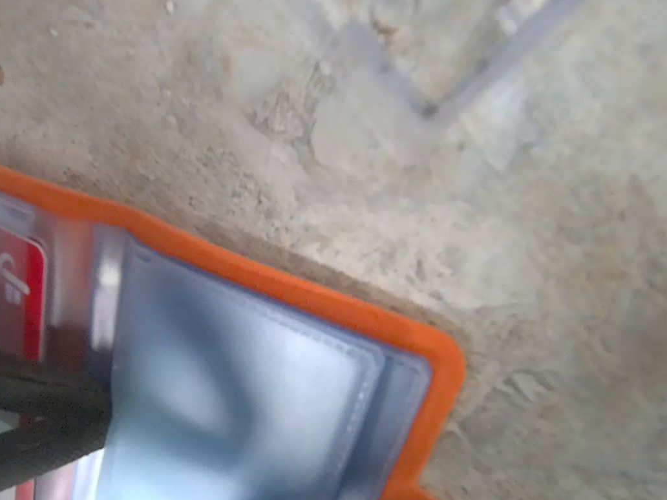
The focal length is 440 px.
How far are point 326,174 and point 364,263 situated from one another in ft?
0.05

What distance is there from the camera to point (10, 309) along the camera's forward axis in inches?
3.67

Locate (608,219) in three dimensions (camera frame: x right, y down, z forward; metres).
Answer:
(0.040, -0.003, 0.073)

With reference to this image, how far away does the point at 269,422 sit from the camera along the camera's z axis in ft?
0.29

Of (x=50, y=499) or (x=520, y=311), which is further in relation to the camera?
(x=50, y=499)

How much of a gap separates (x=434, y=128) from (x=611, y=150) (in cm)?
2.4

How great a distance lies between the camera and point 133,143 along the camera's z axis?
8.8 cm

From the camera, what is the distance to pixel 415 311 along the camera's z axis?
0.08 metres

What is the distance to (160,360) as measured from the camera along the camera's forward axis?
0.302ft

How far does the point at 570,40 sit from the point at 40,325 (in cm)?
11.2

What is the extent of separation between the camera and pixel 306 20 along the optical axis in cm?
7.8

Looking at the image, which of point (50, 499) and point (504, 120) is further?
point (50, 499)

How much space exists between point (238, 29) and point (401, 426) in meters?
0.07

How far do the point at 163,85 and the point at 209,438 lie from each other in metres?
0.07

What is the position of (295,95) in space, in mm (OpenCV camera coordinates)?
(-8, -25, 80)

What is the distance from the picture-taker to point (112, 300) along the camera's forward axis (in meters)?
0.09

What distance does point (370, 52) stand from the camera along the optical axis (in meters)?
0.08

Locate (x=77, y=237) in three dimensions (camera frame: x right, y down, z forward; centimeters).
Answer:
(-5.9, -0.3, 9.2)

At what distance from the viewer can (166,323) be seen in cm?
9.0

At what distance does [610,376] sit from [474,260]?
27 millimetres

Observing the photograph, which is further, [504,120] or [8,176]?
[8,176]
